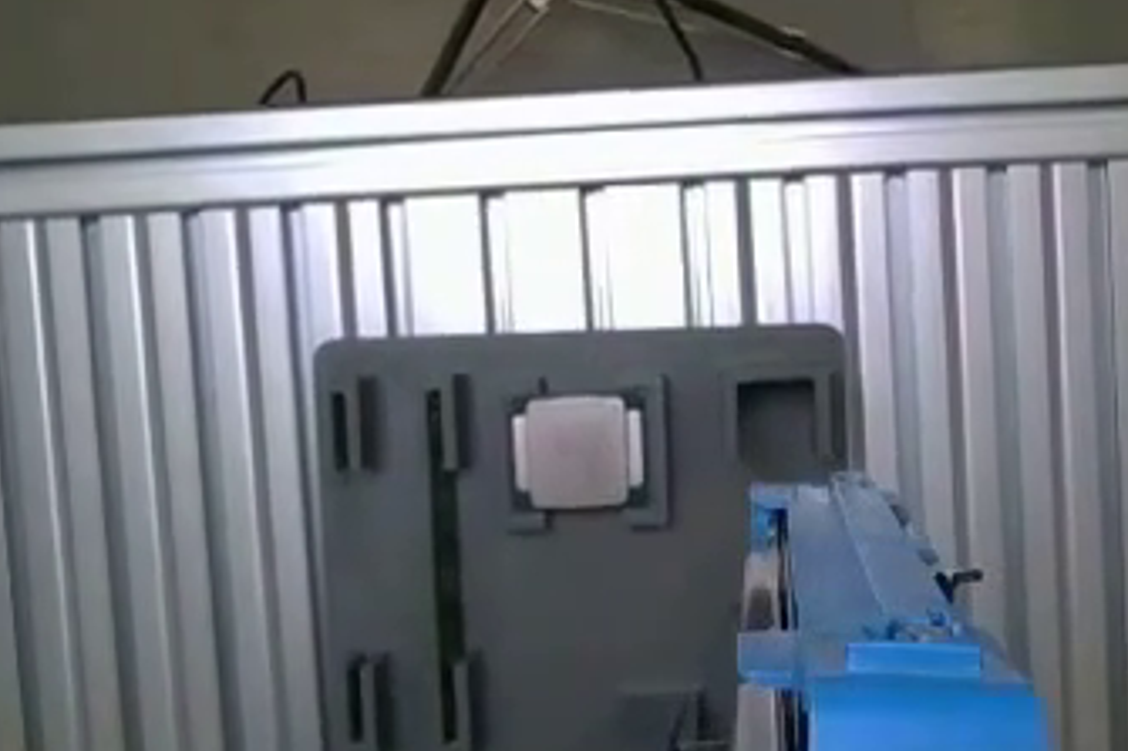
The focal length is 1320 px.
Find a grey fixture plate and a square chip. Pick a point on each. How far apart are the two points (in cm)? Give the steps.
Grey fixture plate: at (419, 577), depth ≈ 51.7 cm
Square chip: at (584, 456), depth ≈ 50.2 cm
Difference in the image plane ≈ 8.2 cm
Depth difference = 51.7 - 50.2 = 1.5 cm
Distance = sqrt(difference in the image plane^2 + depth difference^2) = sqrt(8.2^2 + 1.5^2) = 8.3 cm
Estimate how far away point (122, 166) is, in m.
0.516
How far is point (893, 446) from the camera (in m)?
0.525
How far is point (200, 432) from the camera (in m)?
0.522
